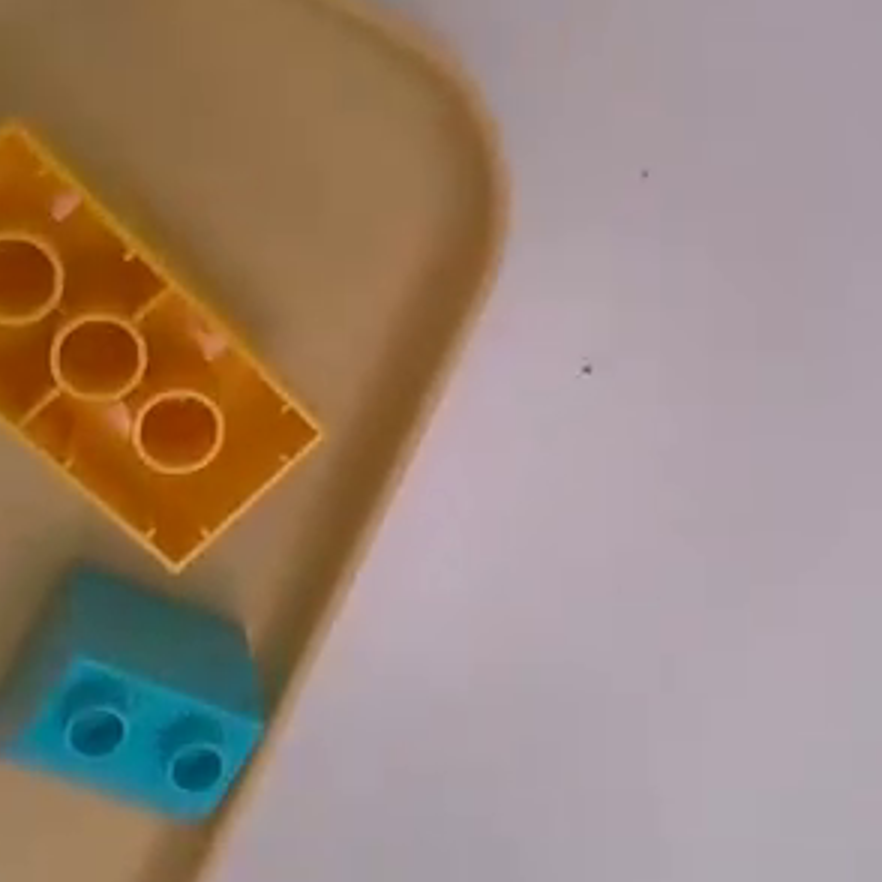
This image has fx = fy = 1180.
The image puts the teal block @ (133, 688) at a depth of 17.5 centimetres.
A grasp on the teal block @ (133, 688) requires a jaw opening of about 4.2 centimetres.
The z-distance from the camera to the orange-yellow block @ (94, 346) is 17.1 centimetres.
